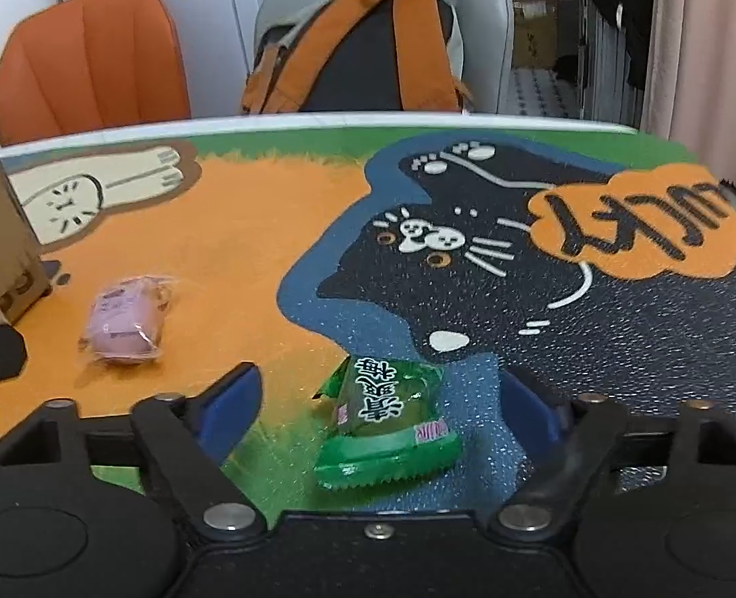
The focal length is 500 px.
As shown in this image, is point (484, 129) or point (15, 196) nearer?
point (15, 196)

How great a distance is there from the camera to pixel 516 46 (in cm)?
233.3

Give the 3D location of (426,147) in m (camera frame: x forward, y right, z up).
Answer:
(0.361, 0.043, 0.111)

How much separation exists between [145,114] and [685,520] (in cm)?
112.8

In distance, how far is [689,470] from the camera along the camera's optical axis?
0.06 metres

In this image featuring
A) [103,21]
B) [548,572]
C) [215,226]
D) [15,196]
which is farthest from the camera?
[103,21]

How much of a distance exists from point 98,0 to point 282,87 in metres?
0.62

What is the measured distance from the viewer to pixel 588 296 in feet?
0.76

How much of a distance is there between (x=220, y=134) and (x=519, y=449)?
379 mm

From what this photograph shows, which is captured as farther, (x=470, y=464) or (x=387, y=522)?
(x=470, y=464)

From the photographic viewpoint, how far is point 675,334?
0.20 meters

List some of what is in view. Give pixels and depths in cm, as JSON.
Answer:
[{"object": "green snack", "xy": [385, 424], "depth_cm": 15.9}, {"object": "mat", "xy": [243, 238], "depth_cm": 30.1}]

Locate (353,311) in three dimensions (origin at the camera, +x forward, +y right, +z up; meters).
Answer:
(0.244, -0.007, -0.006)

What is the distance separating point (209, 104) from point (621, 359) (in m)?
1.12

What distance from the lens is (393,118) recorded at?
410mm

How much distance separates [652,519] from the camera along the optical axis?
5.3 cm

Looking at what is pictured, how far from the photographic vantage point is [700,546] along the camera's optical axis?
0.05 m

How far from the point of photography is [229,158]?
1.272 feet
